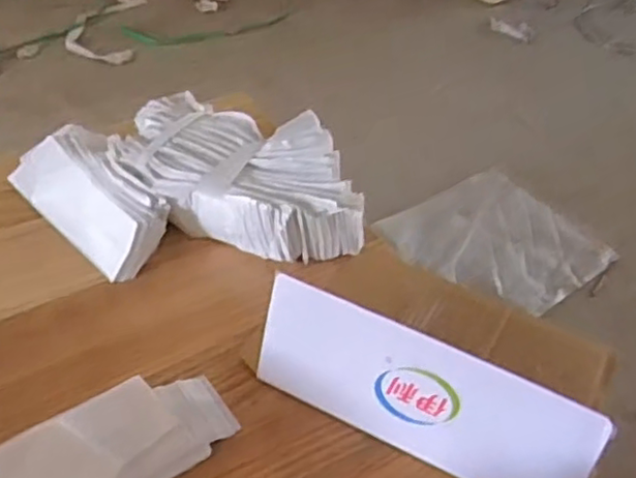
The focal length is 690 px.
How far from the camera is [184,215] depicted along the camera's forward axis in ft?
2.75

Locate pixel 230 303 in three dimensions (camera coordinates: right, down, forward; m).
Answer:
(-0.099, 0.074, 0.786)

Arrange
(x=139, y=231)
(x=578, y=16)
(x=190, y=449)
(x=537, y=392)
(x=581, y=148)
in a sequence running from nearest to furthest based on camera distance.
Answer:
(x=537, y=392) → (x=190, y=449) → (x=139, y=231) → (x=581, y=148) → (x=578, y=16)

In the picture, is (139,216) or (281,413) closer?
(281,413)

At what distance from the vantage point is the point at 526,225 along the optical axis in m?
1.69

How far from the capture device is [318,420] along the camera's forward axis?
681 millimetres

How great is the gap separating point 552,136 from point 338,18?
938mm

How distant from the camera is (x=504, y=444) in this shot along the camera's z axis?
1.989ft

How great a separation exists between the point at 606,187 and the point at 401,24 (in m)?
1.04

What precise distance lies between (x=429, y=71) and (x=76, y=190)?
5.381ft

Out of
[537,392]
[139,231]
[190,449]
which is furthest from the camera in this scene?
[139,231]

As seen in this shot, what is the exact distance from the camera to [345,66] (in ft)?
7.13

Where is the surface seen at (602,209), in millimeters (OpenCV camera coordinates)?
(743, -77, 1768)

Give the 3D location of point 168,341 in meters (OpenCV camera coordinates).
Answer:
(-0.163, 0.113, 0.758)

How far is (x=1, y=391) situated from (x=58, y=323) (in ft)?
0.31

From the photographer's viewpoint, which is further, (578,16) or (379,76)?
(578,16)

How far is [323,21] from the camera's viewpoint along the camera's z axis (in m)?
2.44

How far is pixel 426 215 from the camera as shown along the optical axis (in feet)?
5.49

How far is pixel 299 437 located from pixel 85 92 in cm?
163.1

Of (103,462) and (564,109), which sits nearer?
(103,462)

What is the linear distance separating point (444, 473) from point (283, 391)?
18.1cm

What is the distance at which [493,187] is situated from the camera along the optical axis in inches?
69.48

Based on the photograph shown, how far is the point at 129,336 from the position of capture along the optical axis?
2.508 feet
